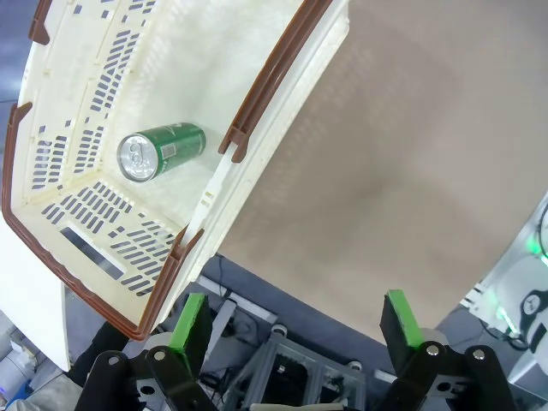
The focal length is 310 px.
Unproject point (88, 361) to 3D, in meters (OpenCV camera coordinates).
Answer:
(-0.824, 0.673, 1.099)

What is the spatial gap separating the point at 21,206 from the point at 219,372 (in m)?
1.938

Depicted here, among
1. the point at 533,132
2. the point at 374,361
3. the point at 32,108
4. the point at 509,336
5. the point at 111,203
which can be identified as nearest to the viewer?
the point at 32,108

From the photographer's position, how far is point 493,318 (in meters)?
0.529

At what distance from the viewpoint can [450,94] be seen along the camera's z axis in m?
0.317

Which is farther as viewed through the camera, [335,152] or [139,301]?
[335,152]

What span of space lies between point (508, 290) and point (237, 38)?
647mm

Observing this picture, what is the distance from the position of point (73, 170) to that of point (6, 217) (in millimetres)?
132

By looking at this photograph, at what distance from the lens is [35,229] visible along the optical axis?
302 mm

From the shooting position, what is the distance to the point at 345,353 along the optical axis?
165.8 cm

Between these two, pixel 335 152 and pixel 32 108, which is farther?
pixel 335 152

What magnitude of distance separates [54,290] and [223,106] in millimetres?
648

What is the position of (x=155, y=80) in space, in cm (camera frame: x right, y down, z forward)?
(-16.7, -18.4, 39.2)

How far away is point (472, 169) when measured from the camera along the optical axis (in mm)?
342

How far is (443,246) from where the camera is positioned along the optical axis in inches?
15.20

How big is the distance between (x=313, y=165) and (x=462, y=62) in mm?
236

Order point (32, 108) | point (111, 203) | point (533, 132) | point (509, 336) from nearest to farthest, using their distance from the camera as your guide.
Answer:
point (32, 108), point (533, 132), point (111, 203), point (509, 336)

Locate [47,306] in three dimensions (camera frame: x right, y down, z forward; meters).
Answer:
(-0.630, 0.266, 0.677)

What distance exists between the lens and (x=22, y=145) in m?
0.265

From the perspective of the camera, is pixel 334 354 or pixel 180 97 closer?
pixel 180 97

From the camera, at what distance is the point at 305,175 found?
397 mm

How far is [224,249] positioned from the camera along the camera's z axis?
465mm

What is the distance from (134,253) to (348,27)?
388 millimetres
